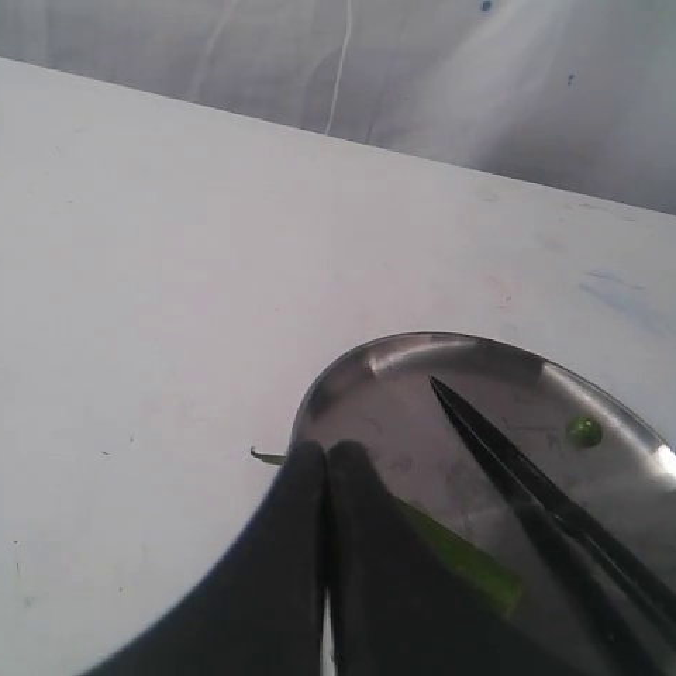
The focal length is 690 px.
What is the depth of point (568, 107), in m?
0.762
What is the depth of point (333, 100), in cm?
76.6
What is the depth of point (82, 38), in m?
0.735
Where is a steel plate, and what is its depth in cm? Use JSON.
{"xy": [371, 397], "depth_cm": 42.4}
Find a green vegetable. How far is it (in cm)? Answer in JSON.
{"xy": [583, 430], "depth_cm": 43.9}
